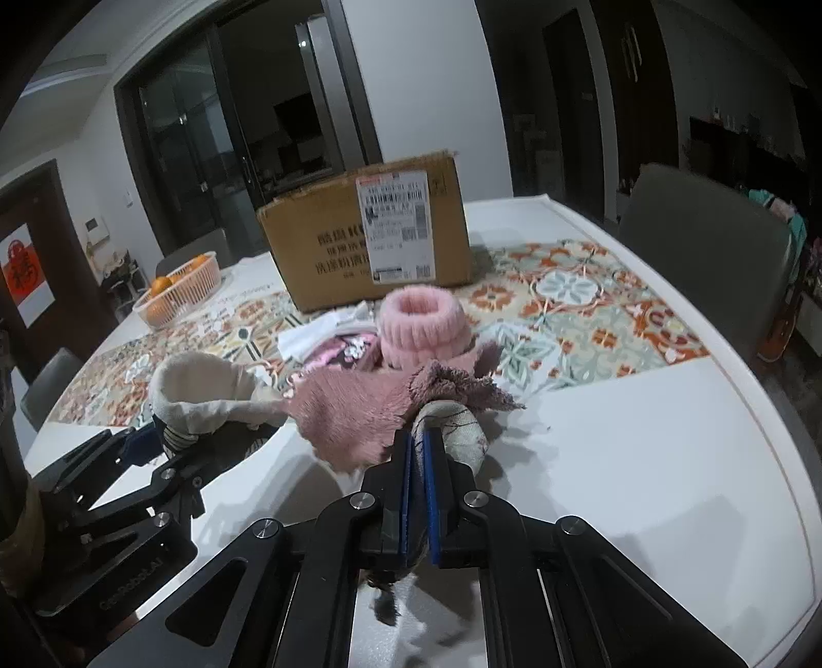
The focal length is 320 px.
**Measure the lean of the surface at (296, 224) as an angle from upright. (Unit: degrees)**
1°

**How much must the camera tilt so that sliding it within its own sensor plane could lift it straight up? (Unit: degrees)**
35°

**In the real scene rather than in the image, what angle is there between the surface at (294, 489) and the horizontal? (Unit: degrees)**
0°

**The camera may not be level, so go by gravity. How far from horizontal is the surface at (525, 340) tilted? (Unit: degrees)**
1°

